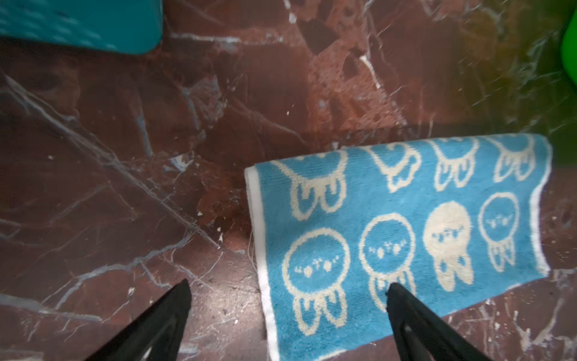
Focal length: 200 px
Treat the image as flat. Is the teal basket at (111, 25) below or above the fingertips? Above
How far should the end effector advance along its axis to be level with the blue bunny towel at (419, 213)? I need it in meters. Roughly 0.072 m
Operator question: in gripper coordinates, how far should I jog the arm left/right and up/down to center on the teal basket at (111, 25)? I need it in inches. Left 2.9 in, up 4.1 in
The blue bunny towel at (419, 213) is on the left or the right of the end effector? Right
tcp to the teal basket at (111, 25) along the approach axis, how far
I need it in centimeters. Roughly 4.6 cm
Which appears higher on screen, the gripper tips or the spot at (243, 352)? The gripper tips
